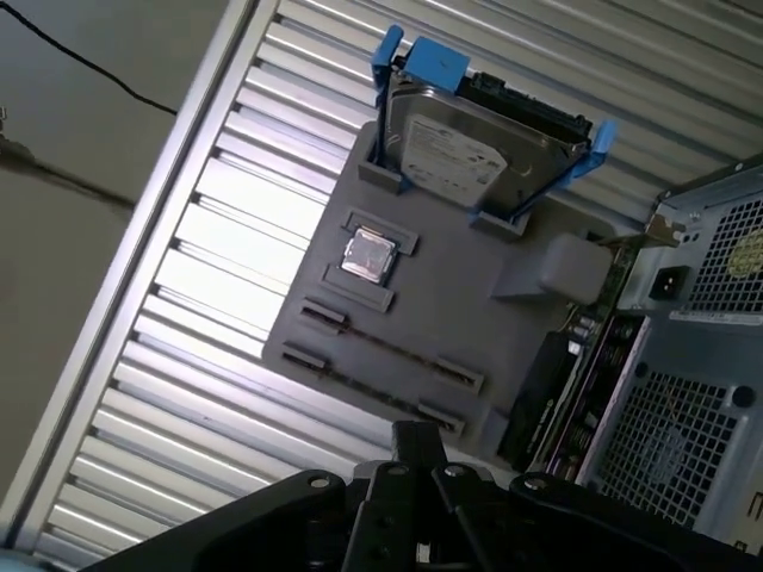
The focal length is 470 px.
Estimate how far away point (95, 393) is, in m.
0.36
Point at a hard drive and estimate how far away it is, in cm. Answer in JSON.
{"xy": [483, 145], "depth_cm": 24.8}
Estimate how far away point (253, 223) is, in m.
0.37
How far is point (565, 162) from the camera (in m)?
0.23
